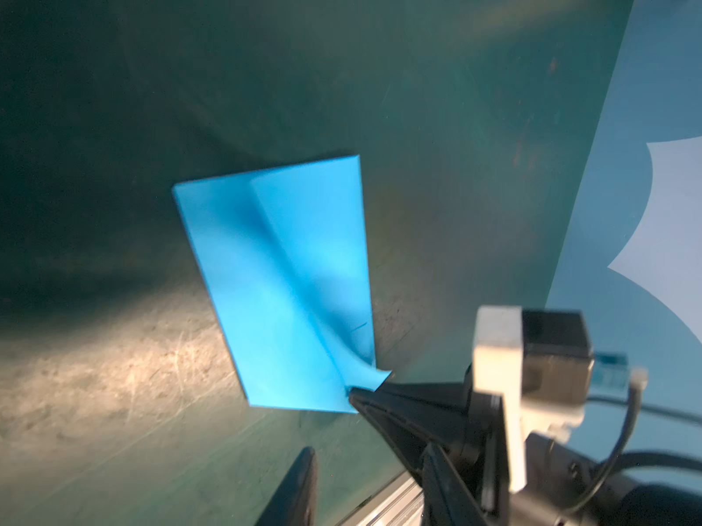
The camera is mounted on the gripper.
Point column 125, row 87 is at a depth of 4.1 in.
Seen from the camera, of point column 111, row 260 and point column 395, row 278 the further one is point column 395, row 278.
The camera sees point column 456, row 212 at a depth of 10.2 in.
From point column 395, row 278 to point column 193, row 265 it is 5.4 in.
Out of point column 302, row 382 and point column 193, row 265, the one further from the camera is point column 302, row 382.
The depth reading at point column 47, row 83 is 3.7 in.
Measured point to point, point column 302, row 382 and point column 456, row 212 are 7.2 in apart.
